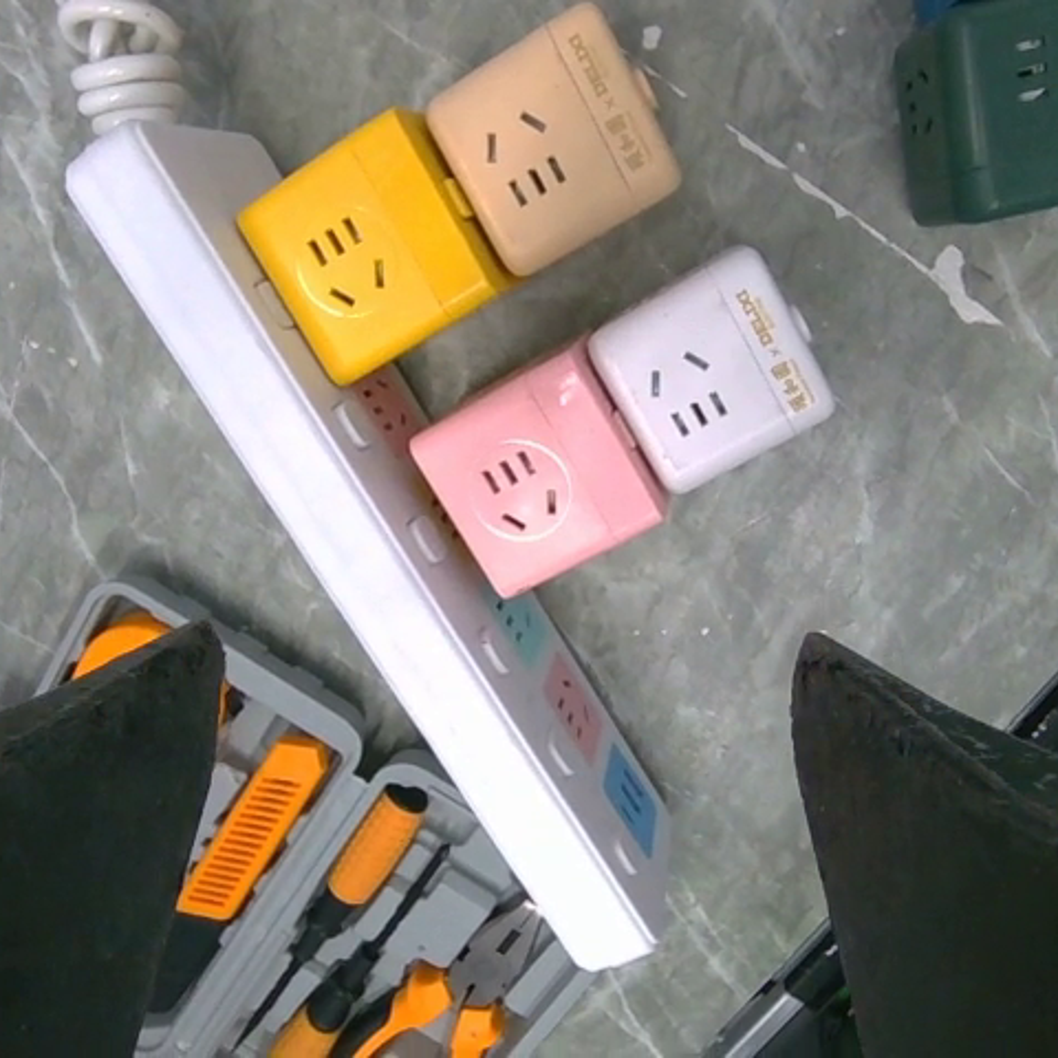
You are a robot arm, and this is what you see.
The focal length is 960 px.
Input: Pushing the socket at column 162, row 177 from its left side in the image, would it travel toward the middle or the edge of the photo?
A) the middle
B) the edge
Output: A)
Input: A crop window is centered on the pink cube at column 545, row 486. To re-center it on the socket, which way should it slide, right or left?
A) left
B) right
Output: A)
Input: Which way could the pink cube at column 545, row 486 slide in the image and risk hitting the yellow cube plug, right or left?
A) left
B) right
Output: A)
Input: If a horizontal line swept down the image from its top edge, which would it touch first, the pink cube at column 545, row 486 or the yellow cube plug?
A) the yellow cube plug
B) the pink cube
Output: A)
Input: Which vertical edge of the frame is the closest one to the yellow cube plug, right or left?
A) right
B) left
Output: B)
